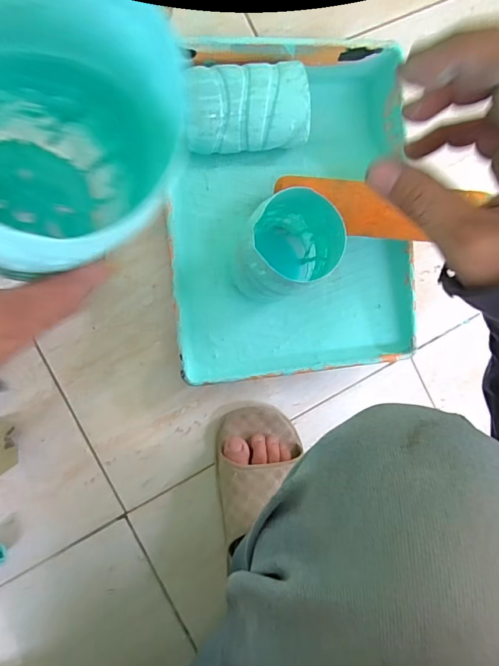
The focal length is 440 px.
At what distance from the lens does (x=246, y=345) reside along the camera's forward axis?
1.662 ft

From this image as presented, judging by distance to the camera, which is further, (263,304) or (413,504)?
(263,304)

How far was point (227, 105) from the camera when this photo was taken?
1.475 ft

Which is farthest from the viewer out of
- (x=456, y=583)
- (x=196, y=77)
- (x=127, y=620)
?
(x=127, y=620)

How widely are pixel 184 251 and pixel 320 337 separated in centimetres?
18.8

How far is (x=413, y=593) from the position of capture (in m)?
0.13

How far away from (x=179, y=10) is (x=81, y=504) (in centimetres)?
59.3

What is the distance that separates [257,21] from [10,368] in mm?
520

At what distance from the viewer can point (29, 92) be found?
209mm

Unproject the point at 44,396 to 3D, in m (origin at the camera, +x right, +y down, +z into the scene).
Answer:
(-0.229, 0.070, 0.488)

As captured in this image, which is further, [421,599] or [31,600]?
[31,600]

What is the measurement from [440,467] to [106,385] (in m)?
0.41

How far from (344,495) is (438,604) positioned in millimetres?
44

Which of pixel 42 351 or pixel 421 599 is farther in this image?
pixel 42 351

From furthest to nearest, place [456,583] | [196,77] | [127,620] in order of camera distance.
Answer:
[127,620], [196,77], [456,583]

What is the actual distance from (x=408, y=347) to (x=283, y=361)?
15.4 cm

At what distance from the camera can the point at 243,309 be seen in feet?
1.66

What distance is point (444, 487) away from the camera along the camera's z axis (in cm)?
15.1

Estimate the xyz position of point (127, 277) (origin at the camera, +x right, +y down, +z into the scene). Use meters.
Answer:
(-0.141, -0.064, 0.504)

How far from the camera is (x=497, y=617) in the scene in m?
0.13

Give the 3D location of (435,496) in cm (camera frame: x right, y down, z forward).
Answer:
(6.3, 5.6, 14.9)

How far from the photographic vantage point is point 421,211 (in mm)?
193

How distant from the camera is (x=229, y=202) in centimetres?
50.8
